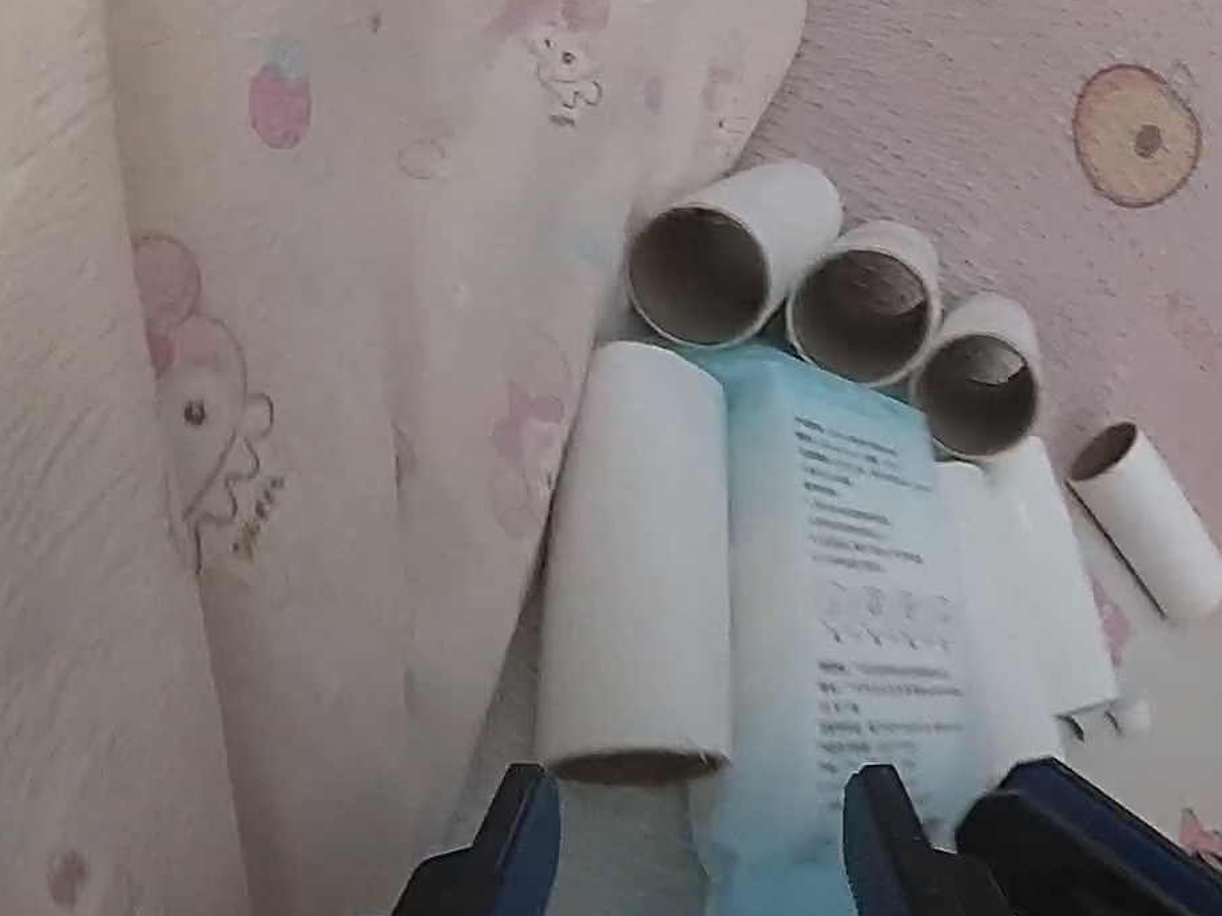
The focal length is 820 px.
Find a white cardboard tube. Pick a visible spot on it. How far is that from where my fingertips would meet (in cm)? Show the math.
Where the fingertips would meet: at (713, 792), depth ≈ 13.1 cm
White cardboard tube: at (637, 571), depth ≈ 16.8 cm
Forward = object depth − fingertip depth = 16.8 − 13.1 = 3.7 cm
Right of the fingertips ≈ -1.6 cm
Down from the fingertips ≈ -3.6 cm
Total distance = √(forward² + right² + down²) = √(3.7² + (-1.6)² + (-3.6)²) = 5.4 cm
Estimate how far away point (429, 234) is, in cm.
13.1
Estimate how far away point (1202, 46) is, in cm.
24.4
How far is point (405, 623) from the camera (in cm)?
13.1
